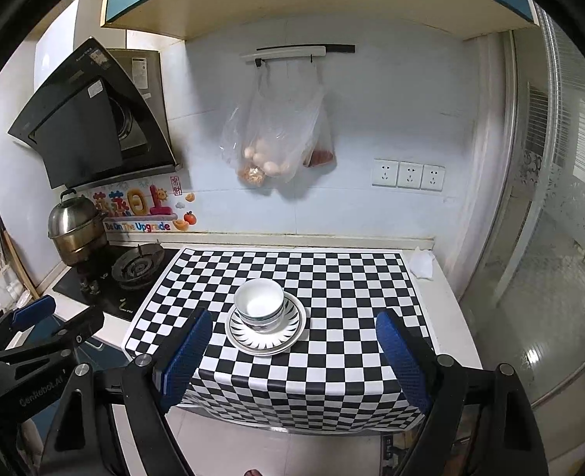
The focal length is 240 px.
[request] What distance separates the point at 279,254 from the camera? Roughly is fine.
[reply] 86 centimetres.
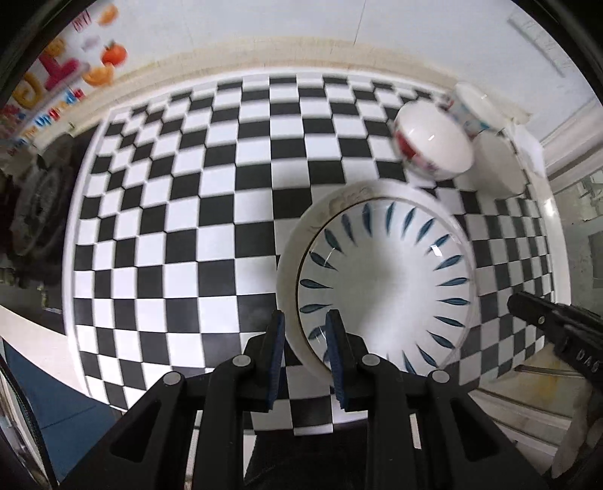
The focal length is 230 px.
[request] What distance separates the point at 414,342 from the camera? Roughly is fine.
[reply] 20 centimetres.
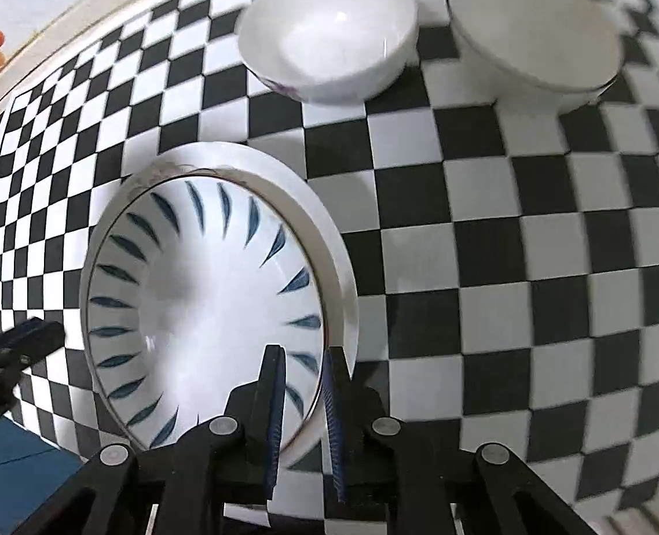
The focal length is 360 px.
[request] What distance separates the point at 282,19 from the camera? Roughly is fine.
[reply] 21 centimetres.
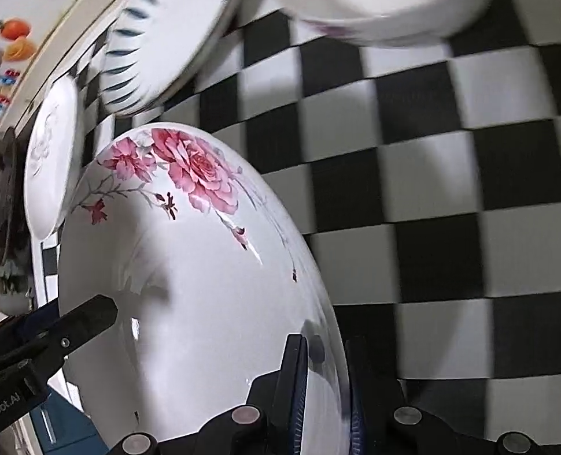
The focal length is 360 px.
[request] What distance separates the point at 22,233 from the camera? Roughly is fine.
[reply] 47 centimetres.
